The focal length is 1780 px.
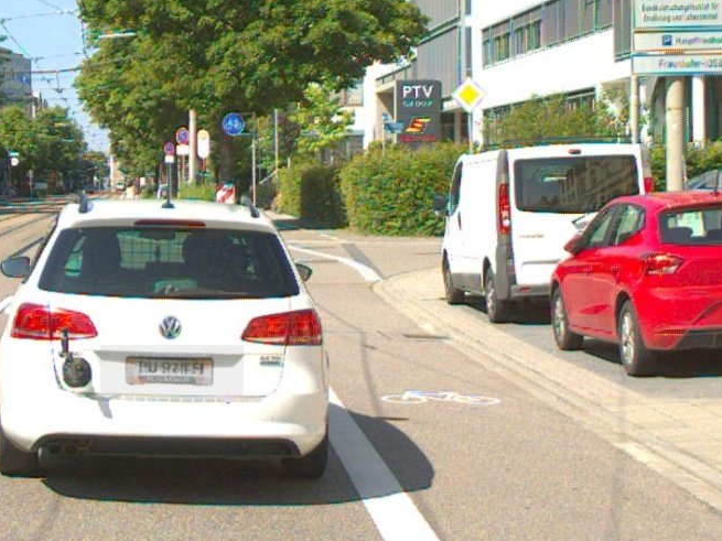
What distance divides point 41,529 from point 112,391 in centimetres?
70

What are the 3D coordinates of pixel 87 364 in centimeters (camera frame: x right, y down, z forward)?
(-125, 41, 812)

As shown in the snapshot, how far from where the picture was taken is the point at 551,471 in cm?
990

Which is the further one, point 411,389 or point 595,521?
point 411,389

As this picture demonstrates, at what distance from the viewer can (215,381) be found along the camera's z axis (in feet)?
27.3

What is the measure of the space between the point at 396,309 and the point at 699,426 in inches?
437

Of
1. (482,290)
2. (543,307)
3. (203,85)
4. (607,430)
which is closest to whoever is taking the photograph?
(607,430)

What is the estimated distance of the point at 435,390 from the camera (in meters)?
13.8

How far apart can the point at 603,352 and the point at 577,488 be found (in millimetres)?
7148

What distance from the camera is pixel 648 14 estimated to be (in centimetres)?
3206

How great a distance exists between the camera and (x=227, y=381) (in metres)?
8.33

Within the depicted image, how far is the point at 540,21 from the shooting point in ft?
206

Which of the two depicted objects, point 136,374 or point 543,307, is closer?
point 136,374

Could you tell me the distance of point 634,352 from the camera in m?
15.5

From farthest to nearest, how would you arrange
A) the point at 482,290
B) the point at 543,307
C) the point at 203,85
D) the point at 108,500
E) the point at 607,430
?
the point at 203,85, the point at 482,290, the point at 543,307, the point at 607,430, the point at 108,500

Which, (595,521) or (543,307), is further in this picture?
(543,307)

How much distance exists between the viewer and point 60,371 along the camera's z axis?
8176mm

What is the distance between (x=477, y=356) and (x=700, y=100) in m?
34.5

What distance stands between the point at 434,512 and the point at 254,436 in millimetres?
1016

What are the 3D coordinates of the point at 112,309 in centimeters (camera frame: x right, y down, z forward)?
(-115, 17, 820)

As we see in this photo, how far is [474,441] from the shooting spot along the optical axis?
11.0 metres

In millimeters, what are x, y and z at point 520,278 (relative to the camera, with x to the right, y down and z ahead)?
(1830, 77, 20982)

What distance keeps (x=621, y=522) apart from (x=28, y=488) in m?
2.85
